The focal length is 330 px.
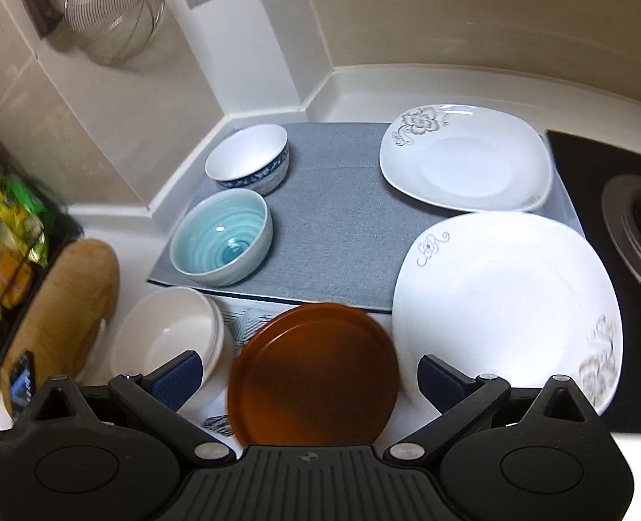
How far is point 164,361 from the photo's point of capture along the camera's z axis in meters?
0.31

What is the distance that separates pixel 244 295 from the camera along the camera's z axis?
345 mm

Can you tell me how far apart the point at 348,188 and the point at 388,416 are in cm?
27.4

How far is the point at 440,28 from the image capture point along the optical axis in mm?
407

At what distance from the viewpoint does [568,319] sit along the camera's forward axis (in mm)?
226

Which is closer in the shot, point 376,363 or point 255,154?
point 376,363

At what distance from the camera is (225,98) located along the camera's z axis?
48.5 centimetres

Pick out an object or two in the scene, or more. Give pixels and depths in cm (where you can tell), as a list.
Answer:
- white counter (402, 96): 52.3 cm
- black hob (597, 167)
- grey mat (336, 229): 36.6 cm

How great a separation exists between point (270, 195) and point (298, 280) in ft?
0.50

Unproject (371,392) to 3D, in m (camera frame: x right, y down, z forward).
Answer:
(0.040, 0.103, 0.241)

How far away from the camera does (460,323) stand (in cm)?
26.0

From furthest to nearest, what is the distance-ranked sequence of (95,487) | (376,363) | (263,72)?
(263,72), (376,363), (95,487)

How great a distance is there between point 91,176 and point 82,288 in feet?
0.58

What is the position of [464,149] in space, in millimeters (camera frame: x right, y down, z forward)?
(191, -149, 386)

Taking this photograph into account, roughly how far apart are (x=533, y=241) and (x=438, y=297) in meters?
0.11

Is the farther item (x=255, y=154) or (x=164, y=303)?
(x=255, y=154)

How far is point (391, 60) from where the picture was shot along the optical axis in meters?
0.49

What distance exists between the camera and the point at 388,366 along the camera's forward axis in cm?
24.6
